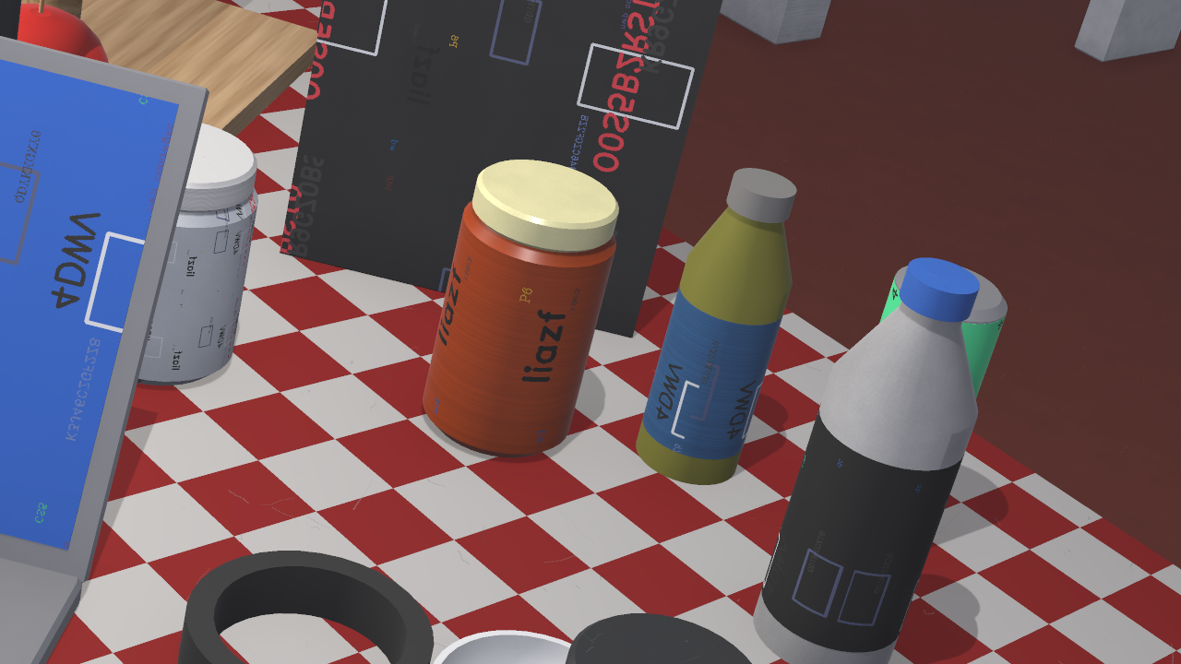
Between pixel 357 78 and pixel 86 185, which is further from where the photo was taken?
pixel 357 78

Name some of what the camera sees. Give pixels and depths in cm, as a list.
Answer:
- bottle [874,479]: 89.5 cm

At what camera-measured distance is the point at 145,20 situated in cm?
136.0

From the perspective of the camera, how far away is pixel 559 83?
110.8 cm

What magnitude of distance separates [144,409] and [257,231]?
199 mm

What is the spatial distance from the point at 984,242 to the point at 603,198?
207.0 centimetres

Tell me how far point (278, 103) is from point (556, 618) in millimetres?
507

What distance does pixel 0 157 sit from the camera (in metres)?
0.864

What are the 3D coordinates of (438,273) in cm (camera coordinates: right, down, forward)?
(-8.1, -3.1, 116.3)

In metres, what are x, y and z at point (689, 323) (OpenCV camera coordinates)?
(0.046, -0.004, 1.023)

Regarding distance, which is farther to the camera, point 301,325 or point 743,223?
point 301,325

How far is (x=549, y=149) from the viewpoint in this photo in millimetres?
1125

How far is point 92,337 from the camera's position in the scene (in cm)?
86.5

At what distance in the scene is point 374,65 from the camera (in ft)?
3.648

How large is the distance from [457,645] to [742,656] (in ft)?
0.544

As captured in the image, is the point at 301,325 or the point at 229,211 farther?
the point at 301,325

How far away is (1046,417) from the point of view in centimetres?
259.5

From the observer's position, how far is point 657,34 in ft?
3.581
